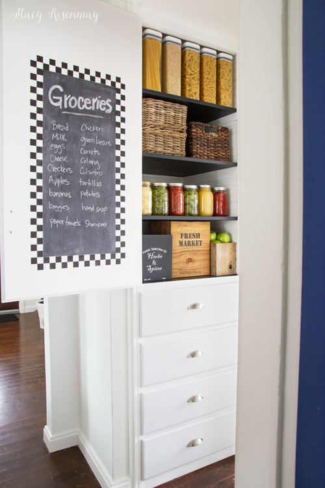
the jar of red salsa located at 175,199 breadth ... 0.08 meters
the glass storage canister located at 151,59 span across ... 0.09 meters
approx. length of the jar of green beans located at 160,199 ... 0.16 meters
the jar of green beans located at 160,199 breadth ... 0.08 meters
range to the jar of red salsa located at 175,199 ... 2.33 meters
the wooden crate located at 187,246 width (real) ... 0.23 meters
